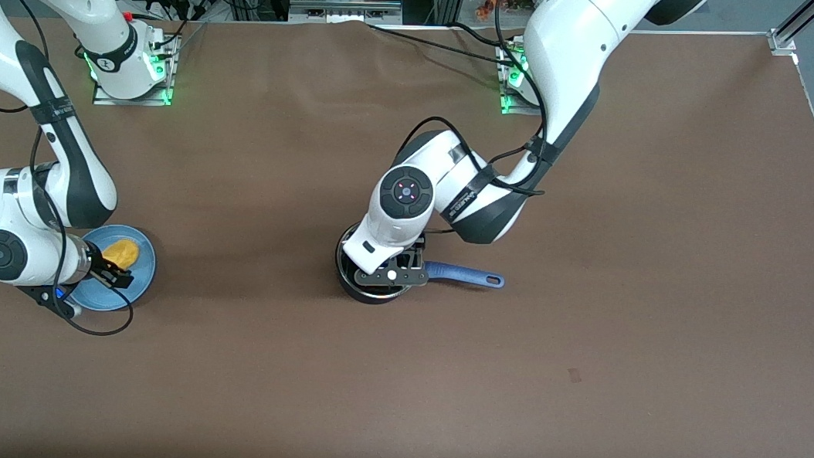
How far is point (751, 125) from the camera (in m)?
1.24
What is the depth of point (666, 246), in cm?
113.3
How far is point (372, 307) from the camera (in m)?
1.08
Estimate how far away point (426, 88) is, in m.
1.26
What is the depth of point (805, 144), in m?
1.23
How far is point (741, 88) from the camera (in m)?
1.27
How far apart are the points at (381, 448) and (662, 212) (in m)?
0.84
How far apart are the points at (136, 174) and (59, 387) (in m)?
0.50
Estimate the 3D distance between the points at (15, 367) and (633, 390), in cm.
127.5
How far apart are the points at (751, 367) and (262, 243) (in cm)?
107.0
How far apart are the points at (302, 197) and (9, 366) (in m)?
0.72
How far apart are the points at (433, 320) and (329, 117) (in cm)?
55.4
